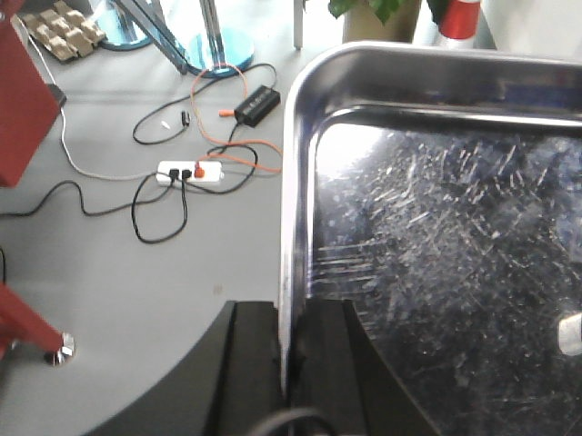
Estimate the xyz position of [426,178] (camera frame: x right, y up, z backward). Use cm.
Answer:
(6.0, 0.7, -18.6)

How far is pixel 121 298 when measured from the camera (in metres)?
1.143

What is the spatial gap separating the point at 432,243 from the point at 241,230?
113.8 centimetres

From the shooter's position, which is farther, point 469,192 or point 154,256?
point 154,256

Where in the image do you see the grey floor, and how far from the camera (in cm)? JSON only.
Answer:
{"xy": [126, 291], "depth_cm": 115.4}

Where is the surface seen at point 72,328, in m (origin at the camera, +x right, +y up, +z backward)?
(-0.578, -0.367, -1.258)

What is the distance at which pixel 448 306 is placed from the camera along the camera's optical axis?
17.4 centimetres

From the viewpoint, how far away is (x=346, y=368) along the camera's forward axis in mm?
90

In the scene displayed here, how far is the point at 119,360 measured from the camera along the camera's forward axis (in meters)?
1.100

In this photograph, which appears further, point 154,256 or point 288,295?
point 154,256

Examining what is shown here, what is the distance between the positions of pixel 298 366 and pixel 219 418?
0.024 metres

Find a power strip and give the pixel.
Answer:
(188, 172)

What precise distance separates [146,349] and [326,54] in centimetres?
105.0

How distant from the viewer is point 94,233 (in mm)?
1294

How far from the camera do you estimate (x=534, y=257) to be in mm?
196

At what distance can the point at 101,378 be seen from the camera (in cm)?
113.4

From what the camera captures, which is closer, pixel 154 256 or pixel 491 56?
pixel 491 56

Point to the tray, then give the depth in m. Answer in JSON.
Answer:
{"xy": [437, 228], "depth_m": 0.181}

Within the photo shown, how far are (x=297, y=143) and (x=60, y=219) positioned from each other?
1377 mm

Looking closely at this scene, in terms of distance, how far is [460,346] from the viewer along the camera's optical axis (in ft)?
0.562
